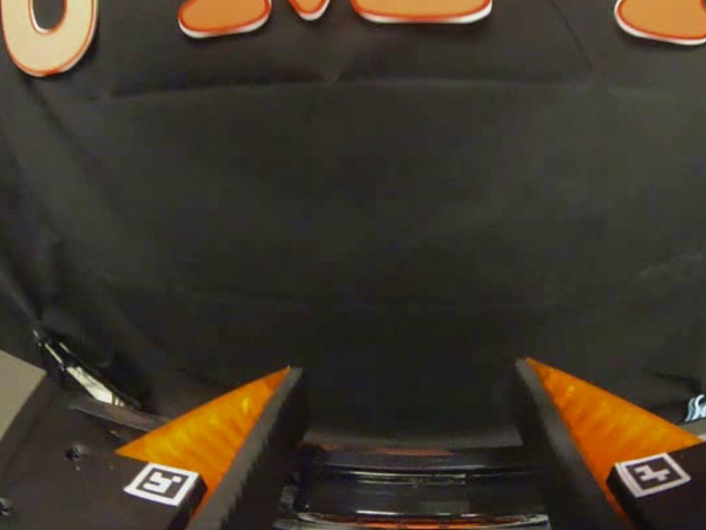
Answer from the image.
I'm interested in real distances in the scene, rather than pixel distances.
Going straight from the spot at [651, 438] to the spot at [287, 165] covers 0.541 meters.
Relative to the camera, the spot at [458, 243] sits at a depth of 0.603 meters.
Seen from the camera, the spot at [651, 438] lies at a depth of 0.083 meters.
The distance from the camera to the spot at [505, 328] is 0.710 meters.
